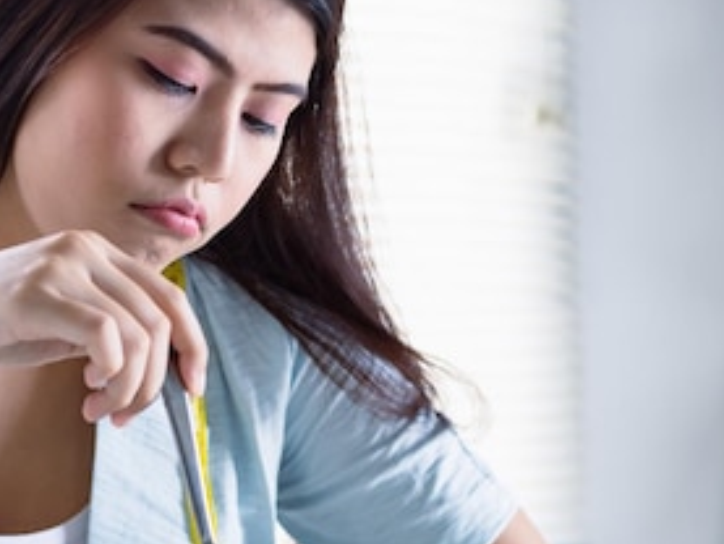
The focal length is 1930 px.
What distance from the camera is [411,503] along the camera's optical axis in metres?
1.57

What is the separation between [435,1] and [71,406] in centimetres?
144

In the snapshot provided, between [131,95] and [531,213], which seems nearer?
[131,95]

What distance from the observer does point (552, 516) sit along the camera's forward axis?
291cm

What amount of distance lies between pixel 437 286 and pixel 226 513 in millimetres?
1311

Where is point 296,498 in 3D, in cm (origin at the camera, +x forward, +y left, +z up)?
(164, 6, -19)

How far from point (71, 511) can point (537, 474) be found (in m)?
1.50

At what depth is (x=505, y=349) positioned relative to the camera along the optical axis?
9.43 ft

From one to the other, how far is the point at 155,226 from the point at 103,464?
0.20 meters

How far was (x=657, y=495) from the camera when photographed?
3037 millimetres

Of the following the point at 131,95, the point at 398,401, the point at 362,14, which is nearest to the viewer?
the point at 131,95

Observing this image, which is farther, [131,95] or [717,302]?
[717,302]

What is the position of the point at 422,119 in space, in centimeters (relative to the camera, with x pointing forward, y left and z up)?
(283, -9, 22)

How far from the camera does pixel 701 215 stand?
3101 millimetres

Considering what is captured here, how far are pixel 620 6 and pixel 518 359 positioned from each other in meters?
0.59

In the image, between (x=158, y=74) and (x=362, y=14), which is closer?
(x=158, y=74)

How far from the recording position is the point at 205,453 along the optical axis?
5.02 ft

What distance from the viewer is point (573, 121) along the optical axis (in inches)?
117

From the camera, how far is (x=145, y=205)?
1373 mm

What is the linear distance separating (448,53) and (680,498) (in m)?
0.80

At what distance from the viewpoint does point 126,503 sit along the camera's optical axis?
1.46 meters

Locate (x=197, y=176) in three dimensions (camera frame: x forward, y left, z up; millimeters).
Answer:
(1366, 117, 68)

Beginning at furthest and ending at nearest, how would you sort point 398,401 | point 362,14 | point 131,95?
1. point 362,14
2. point 398,401
3. point 131,95
